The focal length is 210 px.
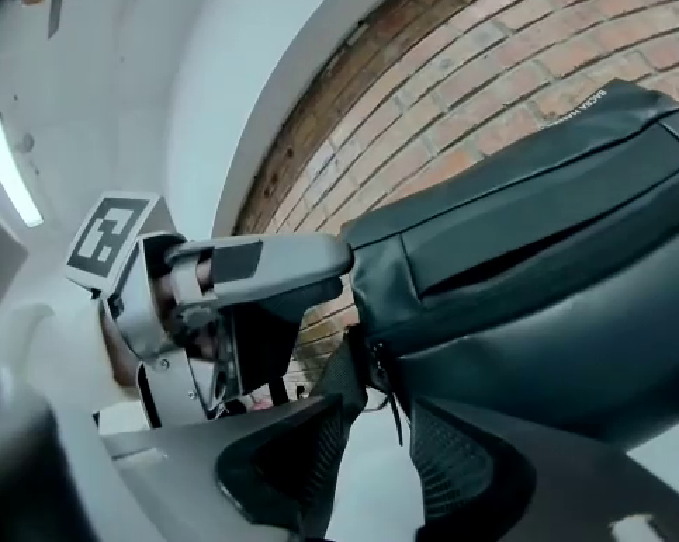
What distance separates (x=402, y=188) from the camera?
401 millimetres

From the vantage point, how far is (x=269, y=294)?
0.115m

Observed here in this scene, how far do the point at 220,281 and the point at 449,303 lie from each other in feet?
0.401

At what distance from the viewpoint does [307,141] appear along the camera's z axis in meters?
0.559

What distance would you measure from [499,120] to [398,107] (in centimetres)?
19.6

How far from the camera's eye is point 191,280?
0.109m

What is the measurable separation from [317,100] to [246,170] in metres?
0.319

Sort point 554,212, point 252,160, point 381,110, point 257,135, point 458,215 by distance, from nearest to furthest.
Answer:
point 554,212 → point 458,215 → point 381,110 → point 257,135 → point 252,160

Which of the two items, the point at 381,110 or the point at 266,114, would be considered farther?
the point at 266,114

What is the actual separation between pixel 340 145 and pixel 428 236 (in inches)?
17.98

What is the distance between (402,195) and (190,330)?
0.404 metres

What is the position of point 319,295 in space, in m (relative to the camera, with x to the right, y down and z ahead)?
(-0.015, 0.019, 0.162)

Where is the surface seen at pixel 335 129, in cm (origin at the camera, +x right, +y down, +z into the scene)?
(-2.0, -34.7, 48.4)

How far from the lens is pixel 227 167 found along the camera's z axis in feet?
2.083

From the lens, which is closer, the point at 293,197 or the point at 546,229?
the point at 546,229

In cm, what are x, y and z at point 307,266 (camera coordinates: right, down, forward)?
(-1.8, -0.3, 11.8)

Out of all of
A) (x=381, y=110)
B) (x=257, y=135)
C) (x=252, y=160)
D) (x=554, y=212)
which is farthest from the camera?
(x=252, y=160)

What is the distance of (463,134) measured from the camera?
0.967ft

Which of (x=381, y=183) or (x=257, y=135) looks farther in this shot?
(x=257, y=135)

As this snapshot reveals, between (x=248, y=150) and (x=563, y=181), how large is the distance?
28.62 inches

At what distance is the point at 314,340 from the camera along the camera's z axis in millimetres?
793

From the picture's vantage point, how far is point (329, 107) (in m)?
0.478

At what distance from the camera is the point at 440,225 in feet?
0.408
